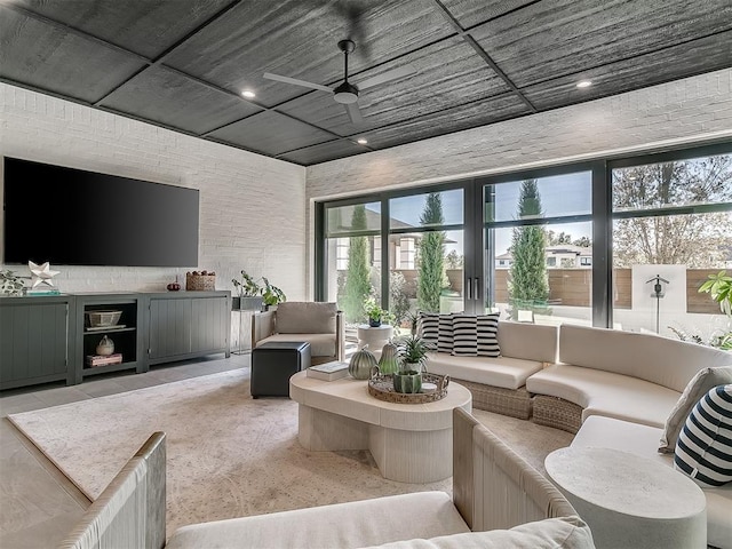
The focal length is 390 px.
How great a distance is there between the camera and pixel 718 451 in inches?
60.0

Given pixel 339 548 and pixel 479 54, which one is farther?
pixel 479 54

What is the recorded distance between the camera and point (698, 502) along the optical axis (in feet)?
4.32

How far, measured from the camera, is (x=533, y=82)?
3727 millimetres

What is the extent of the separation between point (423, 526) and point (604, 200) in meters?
4.01

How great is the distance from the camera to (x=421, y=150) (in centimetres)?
540

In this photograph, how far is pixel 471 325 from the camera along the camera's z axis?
3.95m

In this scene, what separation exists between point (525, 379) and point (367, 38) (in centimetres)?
306

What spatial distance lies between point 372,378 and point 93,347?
3.53 meters

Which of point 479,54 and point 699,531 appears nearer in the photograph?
point 699,531

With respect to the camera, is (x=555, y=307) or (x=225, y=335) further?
(x=225, y=335)

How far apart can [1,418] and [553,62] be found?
5400 millimetres

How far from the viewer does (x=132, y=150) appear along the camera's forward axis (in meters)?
4.78

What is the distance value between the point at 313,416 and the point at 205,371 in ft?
8.44

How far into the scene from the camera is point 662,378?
288cm

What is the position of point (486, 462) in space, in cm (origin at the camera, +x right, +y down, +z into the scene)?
(35, 55, 115)

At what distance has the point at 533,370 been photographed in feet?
11.4

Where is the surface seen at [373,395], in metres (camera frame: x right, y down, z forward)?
(0.05, 0.77, 2.50)

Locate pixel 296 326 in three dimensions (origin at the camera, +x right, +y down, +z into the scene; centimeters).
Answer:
(-84, 63, 475)

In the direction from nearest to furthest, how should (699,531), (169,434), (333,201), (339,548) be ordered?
1. (339,548)
2. (699,531)
3. (169,434)
4. (333,201)

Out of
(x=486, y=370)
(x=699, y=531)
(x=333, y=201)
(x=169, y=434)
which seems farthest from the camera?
(x=333, y=201)

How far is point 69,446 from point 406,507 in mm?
2526

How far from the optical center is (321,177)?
6641 millimetres
